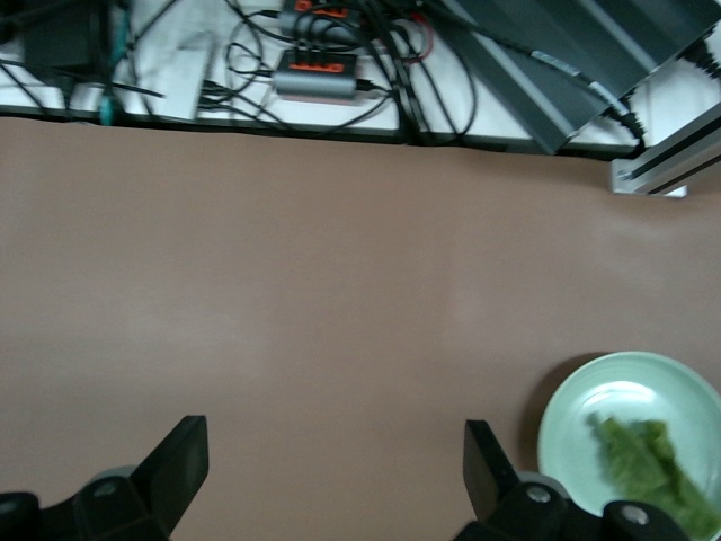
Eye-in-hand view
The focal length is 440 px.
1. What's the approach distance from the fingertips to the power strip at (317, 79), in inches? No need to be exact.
13
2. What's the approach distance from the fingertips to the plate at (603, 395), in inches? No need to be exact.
11
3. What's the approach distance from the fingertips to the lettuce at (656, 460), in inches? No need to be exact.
10
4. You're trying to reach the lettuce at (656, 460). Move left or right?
right
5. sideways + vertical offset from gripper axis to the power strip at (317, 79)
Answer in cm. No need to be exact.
4 left, 25 up
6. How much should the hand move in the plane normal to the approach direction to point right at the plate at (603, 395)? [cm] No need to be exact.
25 right, 8 down
